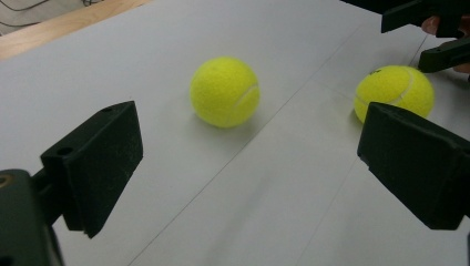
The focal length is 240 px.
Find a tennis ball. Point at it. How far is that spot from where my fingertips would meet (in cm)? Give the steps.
Where the fingertips would meet: pixel (245, 122), depth ≈ 10.8 cm
Tennis ball: pixel (224, 91), depth ≈ 20.1 cm
Ahead = object depth - fingertip depth = 20.1 - 10.8 = 9.3 cm
Right of the fingertips ≈ -1.3 cm
Down from the fingertips ≈ -3.0 cm
Distance = sqrt(ahead^2 + right^2 + down^2) = sqrt(9.3^2 + (-1.3)^2 + (-3.0)^2) = 9.9 cm
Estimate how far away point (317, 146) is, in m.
0.240
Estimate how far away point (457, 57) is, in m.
0.221
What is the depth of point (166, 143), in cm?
22.9
